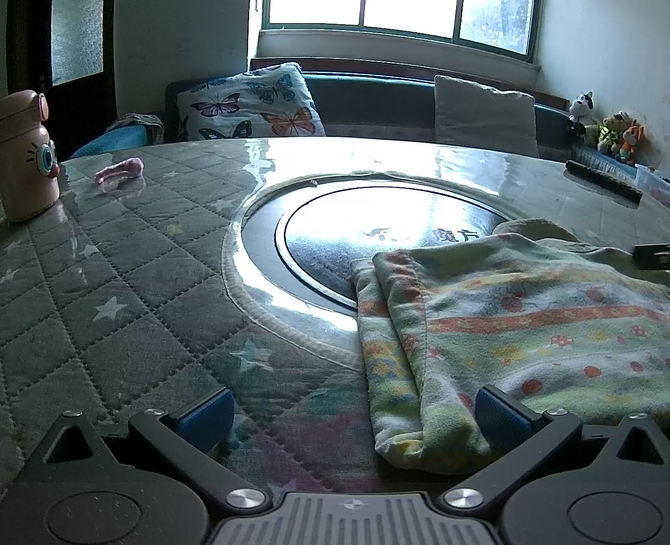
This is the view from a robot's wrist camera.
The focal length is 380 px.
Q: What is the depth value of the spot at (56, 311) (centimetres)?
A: Approximately 20.3 centimetres.
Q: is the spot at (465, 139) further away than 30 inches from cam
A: Yes.
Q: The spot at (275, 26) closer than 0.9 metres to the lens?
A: No.
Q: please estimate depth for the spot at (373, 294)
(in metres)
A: 0.219 metres, roughly.
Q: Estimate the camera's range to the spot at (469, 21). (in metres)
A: Maybe 2.233 metres.
